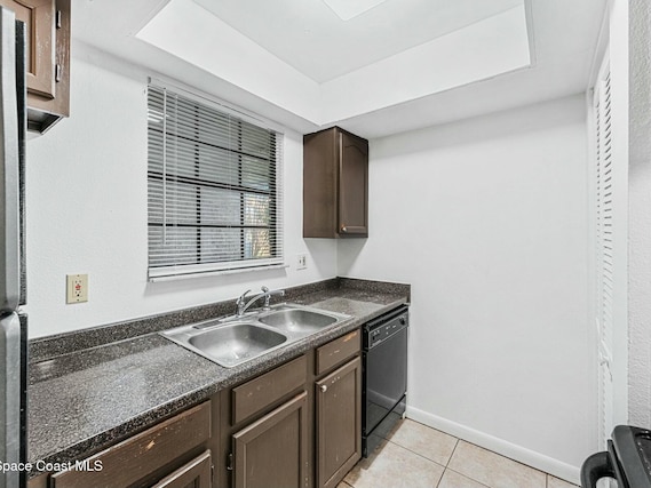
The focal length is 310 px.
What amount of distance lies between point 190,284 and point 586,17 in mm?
2086

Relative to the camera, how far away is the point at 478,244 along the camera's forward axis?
2.12 meters

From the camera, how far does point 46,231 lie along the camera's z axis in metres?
1.19

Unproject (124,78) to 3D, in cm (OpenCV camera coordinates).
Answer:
(-94, -77, 141)

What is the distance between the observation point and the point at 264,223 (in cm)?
217

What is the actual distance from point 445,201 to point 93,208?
6.82 ft

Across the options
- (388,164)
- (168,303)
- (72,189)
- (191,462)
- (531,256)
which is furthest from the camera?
(388,164)

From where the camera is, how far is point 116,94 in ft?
4.55

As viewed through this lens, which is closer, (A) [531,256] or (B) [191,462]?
(B) [191,462]

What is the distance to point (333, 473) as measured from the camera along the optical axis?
1.62m

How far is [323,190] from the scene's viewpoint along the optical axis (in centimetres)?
232

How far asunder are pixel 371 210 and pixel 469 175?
766 millimetres

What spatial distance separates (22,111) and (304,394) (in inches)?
53.9

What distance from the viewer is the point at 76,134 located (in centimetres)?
127

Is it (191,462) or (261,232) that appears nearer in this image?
(191,462)

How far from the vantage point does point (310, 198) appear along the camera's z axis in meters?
2.39

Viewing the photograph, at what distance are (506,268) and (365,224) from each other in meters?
1.03

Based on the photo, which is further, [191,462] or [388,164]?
[388,164]

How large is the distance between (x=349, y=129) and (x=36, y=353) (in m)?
2.17

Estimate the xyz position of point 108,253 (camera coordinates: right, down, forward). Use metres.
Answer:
(-0.98, 0.04, 1.36)

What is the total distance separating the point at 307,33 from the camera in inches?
67.6

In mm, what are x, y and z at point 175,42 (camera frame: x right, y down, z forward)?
(-680, -911, 1385)

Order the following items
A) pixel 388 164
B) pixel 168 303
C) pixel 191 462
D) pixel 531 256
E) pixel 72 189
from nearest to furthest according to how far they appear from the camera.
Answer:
pixel 191 462
pixel 72 189
pixel 168 303
pixel 531 256
pixel 388 164
